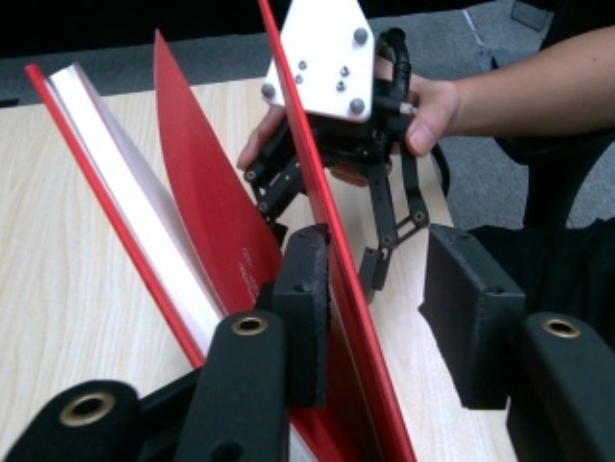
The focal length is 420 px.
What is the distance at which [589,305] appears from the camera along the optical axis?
36.1cm

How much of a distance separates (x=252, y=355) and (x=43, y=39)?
5.541ft

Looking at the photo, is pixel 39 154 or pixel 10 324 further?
pixel 39 154

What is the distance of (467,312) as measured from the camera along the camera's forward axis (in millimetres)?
77

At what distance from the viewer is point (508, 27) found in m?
1.563

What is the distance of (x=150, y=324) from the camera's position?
13.74 inches

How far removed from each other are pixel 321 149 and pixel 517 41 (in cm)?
163.4

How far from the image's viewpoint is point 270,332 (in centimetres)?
6.8

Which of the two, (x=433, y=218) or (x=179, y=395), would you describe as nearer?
(x=179, y=395)

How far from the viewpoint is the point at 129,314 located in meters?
0.356

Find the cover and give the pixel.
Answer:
[319,193]

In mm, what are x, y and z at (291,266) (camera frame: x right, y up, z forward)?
(-3, -7, 84)

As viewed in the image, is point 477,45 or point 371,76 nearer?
point 371,76

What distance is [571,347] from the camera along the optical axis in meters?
0.061

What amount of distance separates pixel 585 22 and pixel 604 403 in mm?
1445

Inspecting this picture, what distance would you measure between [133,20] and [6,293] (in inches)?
48.57

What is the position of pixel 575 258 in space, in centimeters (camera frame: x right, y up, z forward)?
(27.3, -2.8, 40.2)

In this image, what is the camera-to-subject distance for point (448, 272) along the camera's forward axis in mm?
88
